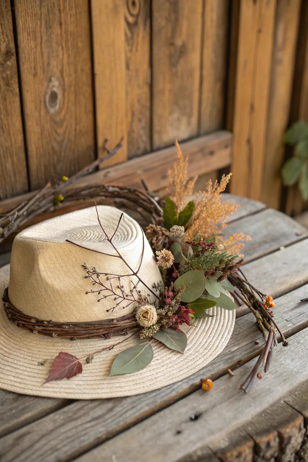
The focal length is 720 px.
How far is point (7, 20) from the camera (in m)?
0.966
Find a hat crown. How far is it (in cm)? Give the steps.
Pixel: (82, 268)
Endpoints: (10, 277), (152, 257)
Span in pixels = sqrt((152 - 10)^2 + (277 - 257)^2) = 143 px
True span ≈ 16.6 cm
Depth = focal length * true span / span in pixels = 720 * 16.6 / 143 = 83.6 cm
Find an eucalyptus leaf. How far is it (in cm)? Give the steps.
Pixel: (132, 359)
Endpoints: (109, 373), (152, 349)
Span in pixels = sqrt((152 - 109)^2 + (373 - 349)^2) = 49 px
True span ≈ 5.6 cm
Depth = focal length * true span / span in pixels = 720 * 5.6 / 49 = 82.3 cm
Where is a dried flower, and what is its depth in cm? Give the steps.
Pixel: (180, 180)
Endpoints: (176, 141), (181, 209)
Span in pixels = sqrt((181 - 176)^2 + (209 - 141)^2) = 68 px
True span ≈ 9.5 cm
Depth = focal length * true span / span in pixels = 720 * 9.5 / 68 = 100.6 cm
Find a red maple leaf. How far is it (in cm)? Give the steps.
Pixel: (64, 367)
Endpoints: (42, 384), (78, 359)
Span in pixels = sqrt((78 - 42)^2 + (384 - 359)^2) = 44 px
True span ≈ 4.8 cm
Depth = focal length * true span / span in pixels = 720 * 4.8 / 44 = 78.5 cm
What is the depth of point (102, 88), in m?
1.121
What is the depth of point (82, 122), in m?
1.125
